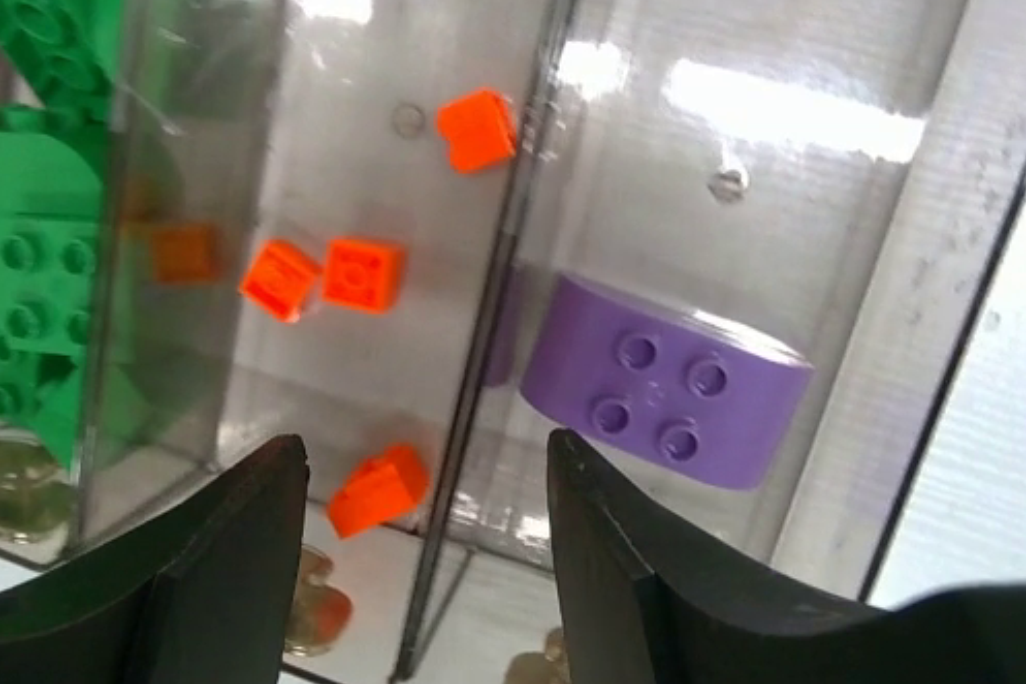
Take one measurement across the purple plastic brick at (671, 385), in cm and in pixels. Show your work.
Actual span: about 6.0 cm
Edge pixels: (539, 338), (788, 427)
Span in pixels = sqrt((788 - 539)^2 + (427 - 338)^2) = 264 px
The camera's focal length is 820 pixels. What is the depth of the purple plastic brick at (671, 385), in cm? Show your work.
Depth = focal length * actual span / span in pixels = 820 * 6.0 / 264 = 18.6 cm
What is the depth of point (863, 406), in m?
0.192
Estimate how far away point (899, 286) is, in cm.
18.5
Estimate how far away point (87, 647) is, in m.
0.061
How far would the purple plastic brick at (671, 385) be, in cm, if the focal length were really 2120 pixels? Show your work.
Depth = focal length * actual span / span in pixels = 2120 * 6.0 / 264 = 48.2 cm
